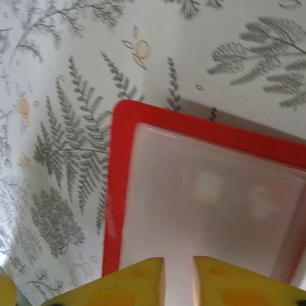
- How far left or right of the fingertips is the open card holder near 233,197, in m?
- 0.018m right.
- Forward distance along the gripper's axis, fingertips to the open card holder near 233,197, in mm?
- Around 10mm.
